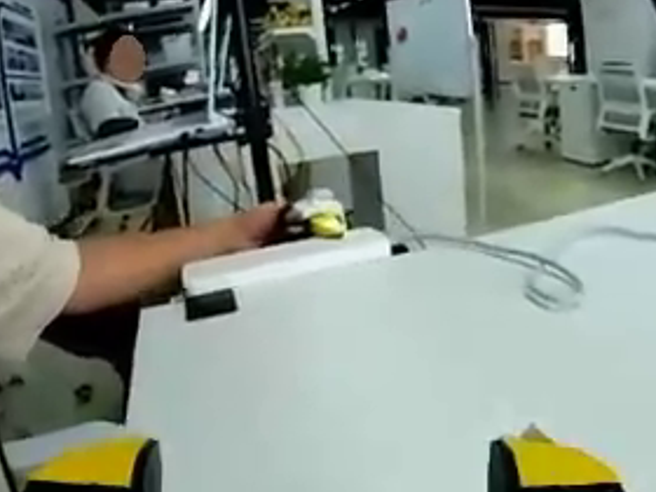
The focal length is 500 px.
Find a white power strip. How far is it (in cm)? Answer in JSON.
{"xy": [296, 258], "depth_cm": 51.4}
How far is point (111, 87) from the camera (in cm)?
193.3
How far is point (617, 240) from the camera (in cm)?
49.0
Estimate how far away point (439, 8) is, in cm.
230.6
